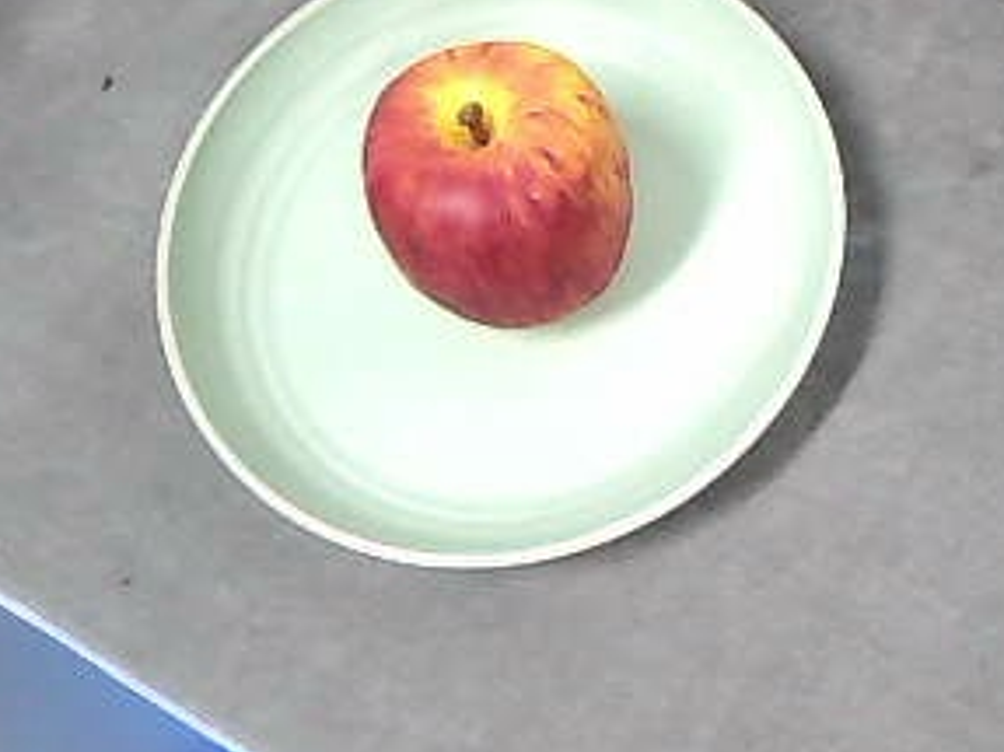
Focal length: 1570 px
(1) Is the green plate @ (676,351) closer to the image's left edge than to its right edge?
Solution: No.
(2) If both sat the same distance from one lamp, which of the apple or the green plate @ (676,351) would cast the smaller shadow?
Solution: The apple.
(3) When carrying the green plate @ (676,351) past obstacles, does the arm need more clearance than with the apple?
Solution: Yes.
